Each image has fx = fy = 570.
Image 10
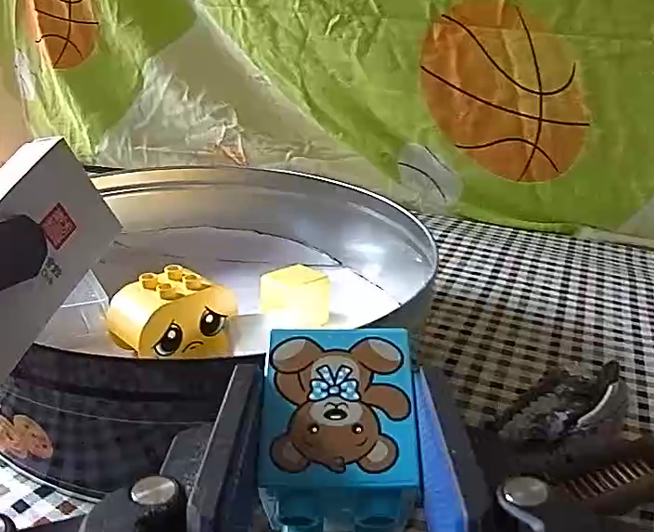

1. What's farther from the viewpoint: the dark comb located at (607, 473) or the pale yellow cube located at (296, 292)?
I think the pale yellow cube.
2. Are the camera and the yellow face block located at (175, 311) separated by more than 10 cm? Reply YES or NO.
YES
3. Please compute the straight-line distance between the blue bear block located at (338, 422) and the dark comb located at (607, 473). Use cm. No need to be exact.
About 16 cm.
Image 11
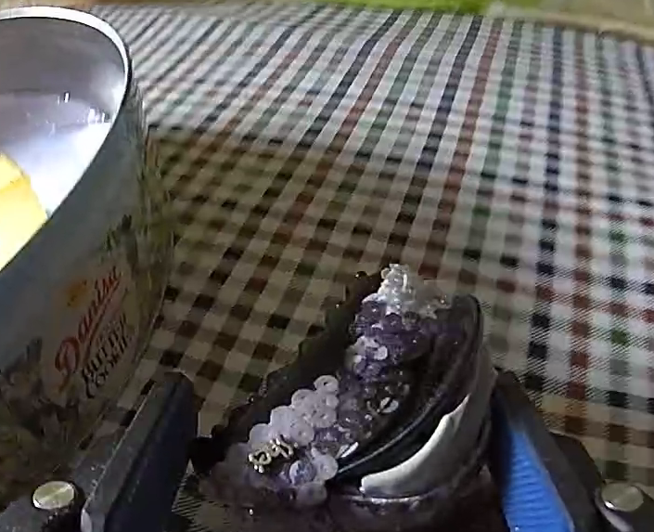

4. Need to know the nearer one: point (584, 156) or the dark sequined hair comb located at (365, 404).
I'd say the dark sequined hair comb located at (365, 404).
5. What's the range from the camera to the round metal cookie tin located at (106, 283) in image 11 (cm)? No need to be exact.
Approximately 15 cm.
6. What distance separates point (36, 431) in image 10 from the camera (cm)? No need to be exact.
Approximately 19 cm.
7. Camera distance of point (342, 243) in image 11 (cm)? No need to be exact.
Roughly 21 cm from the viewpoint.
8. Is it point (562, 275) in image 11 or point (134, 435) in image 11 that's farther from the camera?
Point (562, 275) in image 11 is the more distant one.
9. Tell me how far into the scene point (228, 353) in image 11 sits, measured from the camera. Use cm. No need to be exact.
It's about 18 cm away.
